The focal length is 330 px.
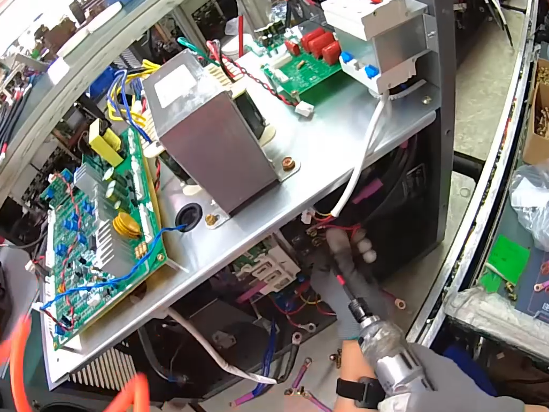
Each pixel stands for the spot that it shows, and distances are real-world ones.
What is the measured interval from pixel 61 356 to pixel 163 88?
11.83 inches

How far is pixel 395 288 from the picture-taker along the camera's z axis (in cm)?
46.9

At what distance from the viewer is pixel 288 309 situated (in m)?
0.46

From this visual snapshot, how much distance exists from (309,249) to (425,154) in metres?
0.18

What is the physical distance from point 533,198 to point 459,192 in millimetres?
139

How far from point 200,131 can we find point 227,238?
0.316 ft

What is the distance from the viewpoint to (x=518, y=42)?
633 millimetres

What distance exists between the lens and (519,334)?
1.102 feet

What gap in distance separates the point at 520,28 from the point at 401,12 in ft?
2.85

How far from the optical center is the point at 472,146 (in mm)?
540

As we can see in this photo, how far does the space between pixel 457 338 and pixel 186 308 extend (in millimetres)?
453

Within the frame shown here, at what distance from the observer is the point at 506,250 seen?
40.4cm

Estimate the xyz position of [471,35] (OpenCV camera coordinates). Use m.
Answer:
(0.546, -0.499, 0.722)

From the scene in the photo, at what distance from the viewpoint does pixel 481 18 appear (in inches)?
27.99

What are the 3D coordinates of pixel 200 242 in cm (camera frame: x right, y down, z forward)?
(-6.4, 3.1, 27.7)

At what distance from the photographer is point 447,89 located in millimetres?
237

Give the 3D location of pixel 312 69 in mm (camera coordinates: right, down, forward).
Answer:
(36, -138, 311)

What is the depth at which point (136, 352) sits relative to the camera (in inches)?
18.57
